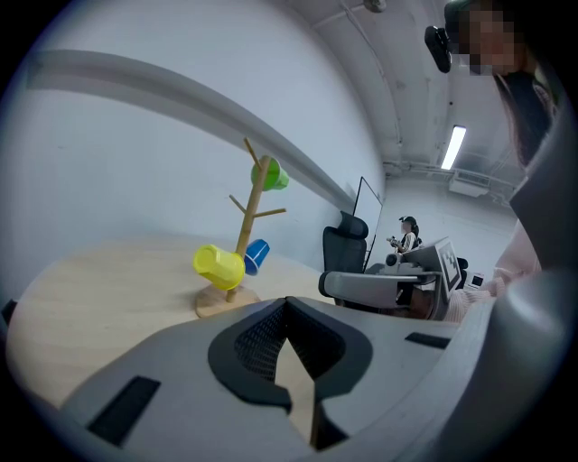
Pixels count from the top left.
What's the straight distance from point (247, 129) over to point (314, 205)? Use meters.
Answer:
Somewhere around 0.928 metres.
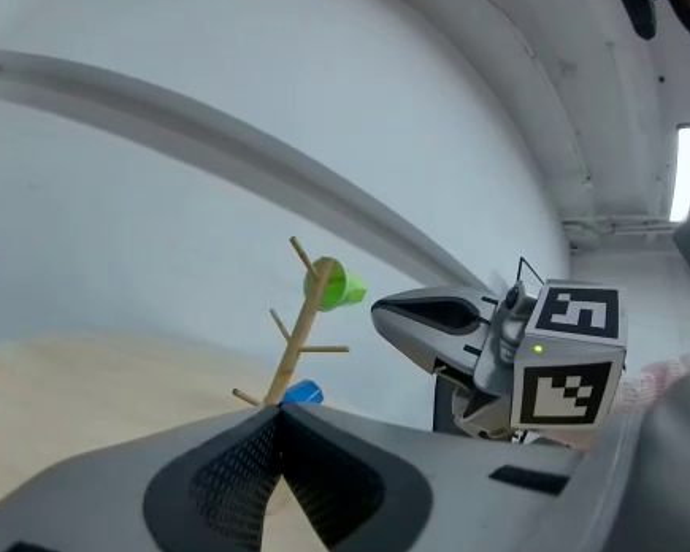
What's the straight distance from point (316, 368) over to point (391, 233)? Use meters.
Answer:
Somewhere around 0.708 metres.
